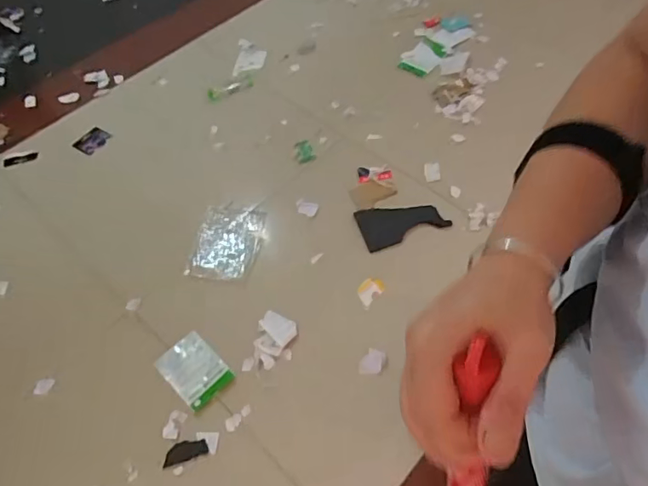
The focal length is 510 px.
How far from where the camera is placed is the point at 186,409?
1202 millimetres

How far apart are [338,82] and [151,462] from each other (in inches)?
47.22

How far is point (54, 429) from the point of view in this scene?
125.7 cm

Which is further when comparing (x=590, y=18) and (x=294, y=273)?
(x=590, y=18)

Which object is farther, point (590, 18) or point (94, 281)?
point (590, 18)

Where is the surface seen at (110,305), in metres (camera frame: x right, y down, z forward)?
(-0.523, 0.153, 1.375)

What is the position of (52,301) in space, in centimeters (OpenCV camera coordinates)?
(-68.2, 14.7, 143.0)

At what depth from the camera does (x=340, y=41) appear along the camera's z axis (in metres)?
1.787

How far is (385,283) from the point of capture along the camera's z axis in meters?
1.300

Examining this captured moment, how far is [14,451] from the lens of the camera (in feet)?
4.064

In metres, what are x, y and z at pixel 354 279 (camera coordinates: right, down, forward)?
(0.086, 0.093, 1.317)

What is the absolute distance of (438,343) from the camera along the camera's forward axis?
0.240m

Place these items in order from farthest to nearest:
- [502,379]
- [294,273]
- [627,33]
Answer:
1. [294,273]
2. [627,33]
3. [502,379]

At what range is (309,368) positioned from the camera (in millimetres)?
1228

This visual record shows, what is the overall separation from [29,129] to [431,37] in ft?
4.524

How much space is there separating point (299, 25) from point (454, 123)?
712 mm

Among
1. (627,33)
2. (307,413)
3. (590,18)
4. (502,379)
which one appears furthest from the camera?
(590,18)

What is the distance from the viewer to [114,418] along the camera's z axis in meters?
1.236

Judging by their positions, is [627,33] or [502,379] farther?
[627,33]

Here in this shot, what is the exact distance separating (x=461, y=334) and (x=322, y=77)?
5.177 ft

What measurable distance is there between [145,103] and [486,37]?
3.869 ft

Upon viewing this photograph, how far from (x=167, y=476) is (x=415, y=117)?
115.6cm

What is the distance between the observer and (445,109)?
1.568m
